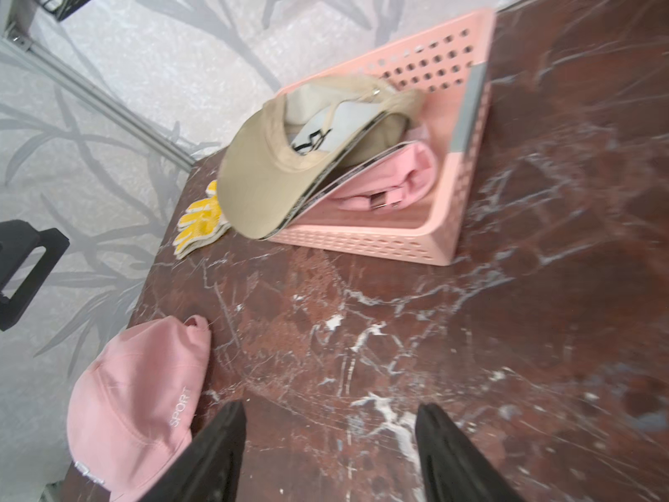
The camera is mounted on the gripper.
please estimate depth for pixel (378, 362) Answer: 0.267 m
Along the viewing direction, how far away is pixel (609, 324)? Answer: 0.191 m
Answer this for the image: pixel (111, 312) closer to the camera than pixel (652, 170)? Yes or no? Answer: no
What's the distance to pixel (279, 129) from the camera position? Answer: 0.343 m
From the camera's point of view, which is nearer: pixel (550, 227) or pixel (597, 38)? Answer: pixel (550, 227)
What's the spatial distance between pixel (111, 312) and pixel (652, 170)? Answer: 0.884 m
